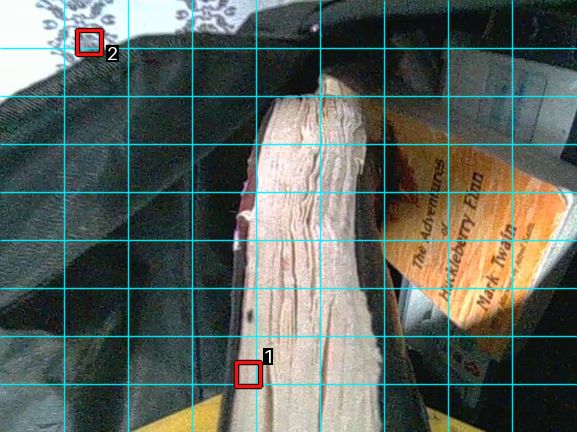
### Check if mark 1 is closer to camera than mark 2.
yes

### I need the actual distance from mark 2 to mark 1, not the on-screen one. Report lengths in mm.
roughly 534mm

